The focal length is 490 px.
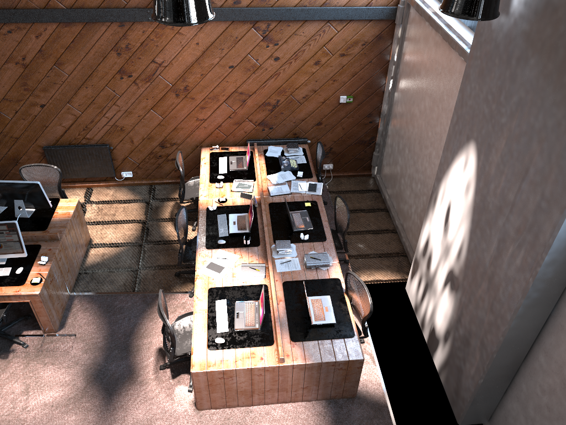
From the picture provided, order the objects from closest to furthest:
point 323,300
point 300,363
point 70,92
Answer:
1. point 300,363
2. point 323,300
3. point 70,92

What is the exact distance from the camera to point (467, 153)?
4.61m

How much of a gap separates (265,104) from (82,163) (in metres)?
3.11

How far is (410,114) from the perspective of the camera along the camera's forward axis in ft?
22.8

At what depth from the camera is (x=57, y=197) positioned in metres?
7.26

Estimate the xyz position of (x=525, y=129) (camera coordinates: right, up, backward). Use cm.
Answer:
(182, 62, -367)

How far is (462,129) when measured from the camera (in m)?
4.68

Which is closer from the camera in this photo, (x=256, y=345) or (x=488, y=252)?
(x=488, y=252)

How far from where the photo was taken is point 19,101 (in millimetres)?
7255

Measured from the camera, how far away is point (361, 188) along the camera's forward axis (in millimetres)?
8421

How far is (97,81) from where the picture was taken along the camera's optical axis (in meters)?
7.18

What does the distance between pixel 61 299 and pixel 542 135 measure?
219 inches

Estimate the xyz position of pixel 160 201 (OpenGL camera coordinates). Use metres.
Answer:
(-2.01, 0.18, -8.02)

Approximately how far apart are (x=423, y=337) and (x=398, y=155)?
111 inches

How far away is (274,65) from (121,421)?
5134 millimetres

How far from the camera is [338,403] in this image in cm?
537

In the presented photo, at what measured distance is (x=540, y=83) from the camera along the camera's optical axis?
3.47 m

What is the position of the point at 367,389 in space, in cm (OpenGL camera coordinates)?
(95, -199, -549)

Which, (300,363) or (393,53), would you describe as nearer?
(300,363)

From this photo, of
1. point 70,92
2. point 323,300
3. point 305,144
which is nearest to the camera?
point 323,300

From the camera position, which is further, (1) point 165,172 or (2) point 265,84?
(1) point 165,172

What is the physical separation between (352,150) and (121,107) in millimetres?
3809

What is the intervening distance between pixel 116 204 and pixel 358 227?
3898 millimetres
